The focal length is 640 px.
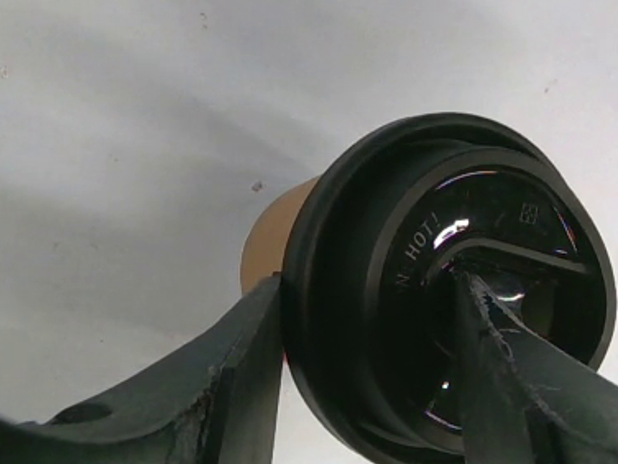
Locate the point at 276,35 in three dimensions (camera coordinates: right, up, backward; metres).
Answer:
(-0.011, 0.071, -0.231)

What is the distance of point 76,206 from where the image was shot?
0.679ft

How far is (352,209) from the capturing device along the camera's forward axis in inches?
5.58

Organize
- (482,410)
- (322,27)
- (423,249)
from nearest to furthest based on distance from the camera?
(482,410), (423,249), (322,27)

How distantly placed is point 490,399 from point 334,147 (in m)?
0.16

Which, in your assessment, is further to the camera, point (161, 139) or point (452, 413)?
point (161, 139)

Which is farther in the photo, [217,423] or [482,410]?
[482,410]

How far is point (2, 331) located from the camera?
0.20m

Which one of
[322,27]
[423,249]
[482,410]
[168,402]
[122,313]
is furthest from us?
[322,27]

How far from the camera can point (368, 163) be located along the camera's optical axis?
0.14 m

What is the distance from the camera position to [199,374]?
92mm

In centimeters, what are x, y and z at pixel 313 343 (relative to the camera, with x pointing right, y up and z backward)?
(0.1, -2.4, -13.8)

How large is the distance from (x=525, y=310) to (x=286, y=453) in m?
0.12

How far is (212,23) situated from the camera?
222 millimetres

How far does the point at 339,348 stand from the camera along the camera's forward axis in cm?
13.7

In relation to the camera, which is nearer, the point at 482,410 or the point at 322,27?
the point at 482,410

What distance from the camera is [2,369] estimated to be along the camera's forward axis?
0.20 meters

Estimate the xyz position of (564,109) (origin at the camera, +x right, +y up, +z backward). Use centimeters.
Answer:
(11.7, 5.6, -28.3)

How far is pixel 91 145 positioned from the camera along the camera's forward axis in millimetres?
208

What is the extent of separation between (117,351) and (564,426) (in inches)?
6.80

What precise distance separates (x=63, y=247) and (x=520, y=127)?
0.616 ft

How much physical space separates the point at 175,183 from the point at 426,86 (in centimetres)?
10.7

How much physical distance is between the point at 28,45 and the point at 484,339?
16.8cm
